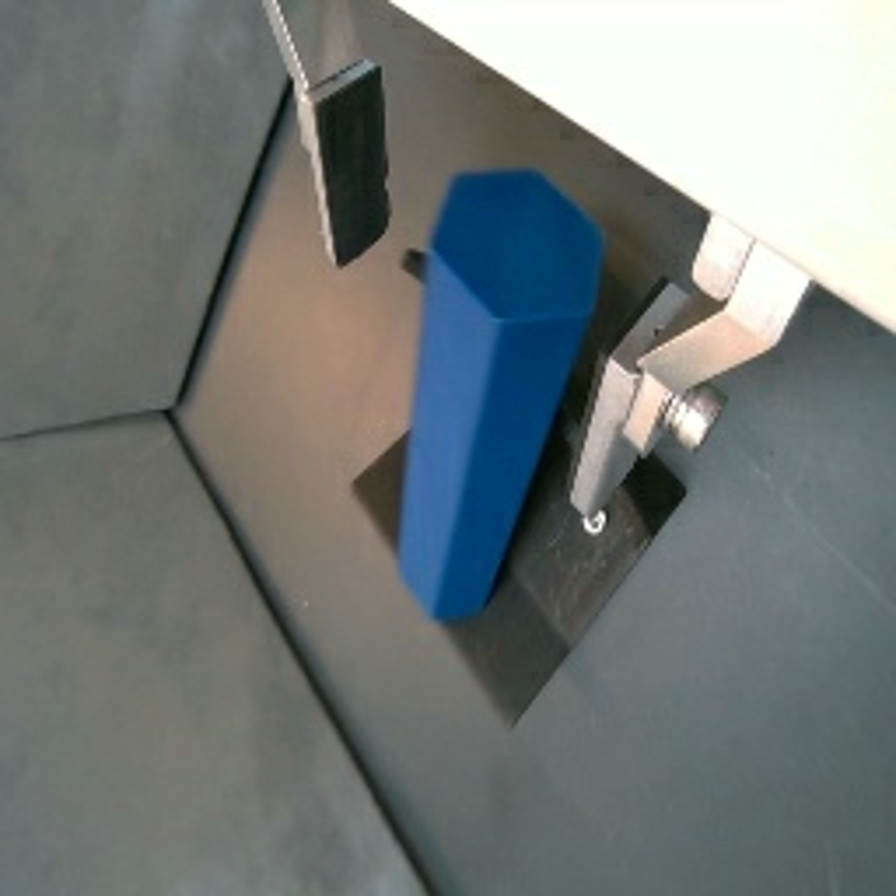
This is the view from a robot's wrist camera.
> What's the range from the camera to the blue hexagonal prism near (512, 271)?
around 0.142 metres
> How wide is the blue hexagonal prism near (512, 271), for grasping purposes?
around 0.043 metres
